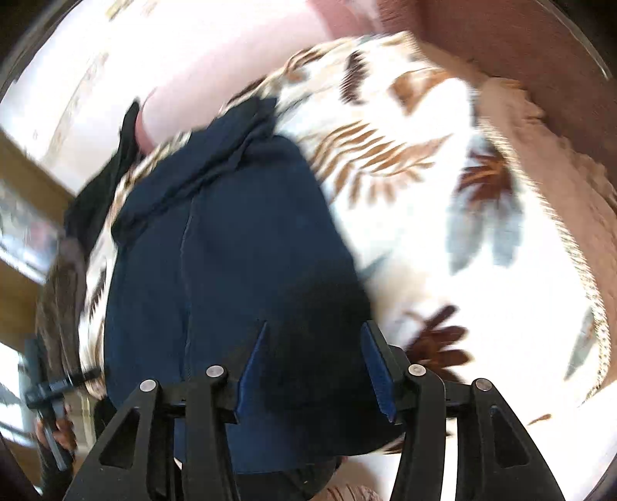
If you measured straight from the point at (x=313, y=78) to the point at (x=201, y=134) with a ruler, what would you get? Reply in plain English. That's roughly 261 mm.
how far away is the point at (x=345, y=202) from the camera in this shot
Reply in plain English. Looks like 227 mm.
Give the 3D distance separating the point at (x=261, y=200) and the point at (x=238, y=224). Reply in plain English. Looks like 39 mm.
Which is at less depth: the point at (x=201, y=134) or the point at (x=312, y=165)? Reply in plain English. It's the point at (x=312, y=165).
how far between the point at (x=312, y=165) and the point at (x=345, y=202)
Reply in plain English. 78 mm or so.
Which one is deeper in the image, the point at (x=313, y=78) or the point at (x=238, y=224)? Reply in plain English. The point at (x=313, y=78) lies farther out.
depth from camera for the point at (x=421, y=139)
Reply in plain English. It's roughly 219 mm from the lens.
